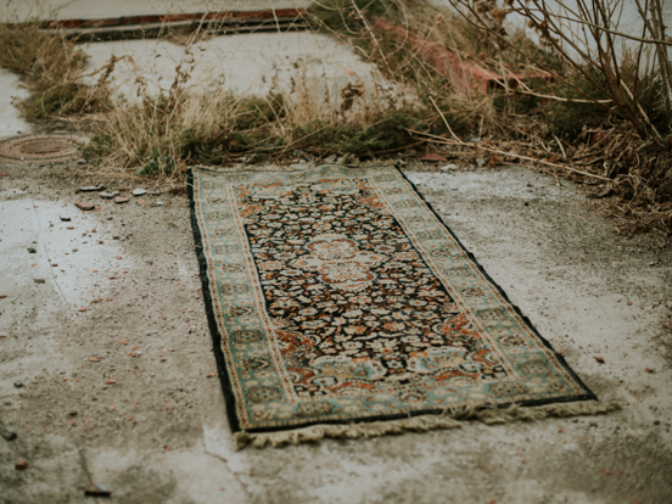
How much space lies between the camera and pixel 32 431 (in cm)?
252

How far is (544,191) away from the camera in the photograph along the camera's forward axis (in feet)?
15.6

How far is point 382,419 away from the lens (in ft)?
8.45

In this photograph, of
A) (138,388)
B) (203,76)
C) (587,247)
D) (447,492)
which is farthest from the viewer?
(203,76)

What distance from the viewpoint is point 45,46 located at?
6.97 metres

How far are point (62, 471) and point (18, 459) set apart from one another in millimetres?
182

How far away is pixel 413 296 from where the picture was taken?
11.4ft

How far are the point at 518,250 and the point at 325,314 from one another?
4.45 feet

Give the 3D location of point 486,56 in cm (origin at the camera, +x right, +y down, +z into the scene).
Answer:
(140, -182, 617)

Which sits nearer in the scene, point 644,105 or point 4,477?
point 4,477

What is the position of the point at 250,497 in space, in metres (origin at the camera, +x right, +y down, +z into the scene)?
(-0.29, 0.83, 2.24)

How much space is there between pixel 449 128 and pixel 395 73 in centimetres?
110

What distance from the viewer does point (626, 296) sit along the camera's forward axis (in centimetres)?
345

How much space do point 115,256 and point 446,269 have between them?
1902 millimetres

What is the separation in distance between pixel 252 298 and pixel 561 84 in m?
3.26

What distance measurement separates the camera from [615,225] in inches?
167

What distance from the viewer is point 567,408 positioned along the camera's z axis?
2.63m

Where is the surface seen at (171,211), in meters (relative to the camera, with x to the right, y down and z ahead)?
(-1.11, -0.27, 4.48)

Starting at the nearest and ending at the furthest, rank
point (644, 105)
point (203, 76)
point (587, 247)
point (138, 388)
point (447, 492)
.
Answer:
point (447, 492), point (138, 388), point (587, 247), point (644, 105), point (203, 76)

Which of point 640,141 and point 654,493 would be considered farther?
point 640,141

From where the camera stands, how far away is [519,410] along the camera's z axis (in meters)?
2.61

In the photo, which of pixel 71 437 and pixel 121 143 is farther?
pixel 121 143

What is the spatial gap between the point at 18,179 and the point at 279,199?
1904 mm
